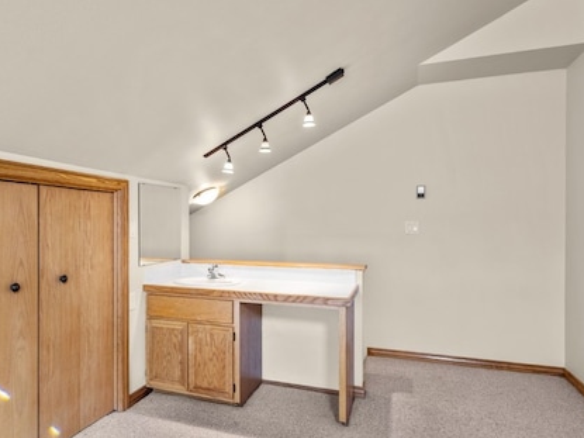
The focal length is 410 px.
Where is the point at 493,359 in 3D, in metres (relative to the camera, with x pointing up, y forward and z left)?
(-1.24, 3.80, -1.72)

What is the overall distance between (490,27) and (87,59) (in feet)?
9.91

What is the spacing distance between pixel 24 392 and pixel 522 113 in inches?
164

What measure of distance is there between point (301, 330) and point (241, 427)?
2.90 feet

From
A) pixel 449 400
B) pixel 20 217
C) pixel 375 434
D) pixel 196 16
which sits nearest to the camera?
pixel 196 16

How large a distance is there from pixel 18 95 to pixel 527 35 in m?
3.39

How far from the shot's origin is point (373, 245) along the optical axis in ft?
13.2

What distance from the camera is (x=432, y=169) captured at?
3.91 metres

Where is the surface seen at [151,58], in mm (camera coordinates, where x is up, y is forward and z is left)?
(676, 1664, 599)

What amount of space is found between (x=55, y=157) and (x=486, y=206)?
344 cm

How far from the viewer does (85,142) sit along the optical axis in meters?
2.03

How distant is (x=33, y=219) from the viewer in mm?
1988

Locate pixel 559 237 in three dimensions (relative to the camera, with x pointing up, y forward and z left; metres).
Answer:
(-0.16, 3.70, -2.16)

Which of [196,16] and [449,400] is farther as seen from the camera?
[449,400]

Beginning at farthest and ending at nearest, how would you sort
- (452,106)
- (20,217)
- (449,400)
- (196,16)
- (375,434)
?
1. (452,106)
2. (449,400)
3. (375,434)
4. (20,217)
5. (196,16)

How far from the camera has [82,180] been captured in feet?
7.50

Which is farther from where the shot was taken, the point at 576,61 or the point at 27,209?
the point at 576,61

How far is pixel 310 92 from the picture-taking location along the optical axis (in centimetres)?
276

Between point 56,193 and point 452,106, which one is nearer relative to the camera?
point 56,193

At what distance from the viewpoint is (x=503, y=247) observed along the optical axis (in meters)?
3.79

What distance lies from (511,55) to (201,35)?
2.63 m

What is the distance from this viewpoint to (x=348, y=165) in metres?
4.06

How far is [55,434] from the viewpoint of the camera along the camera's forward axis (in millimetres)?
2098
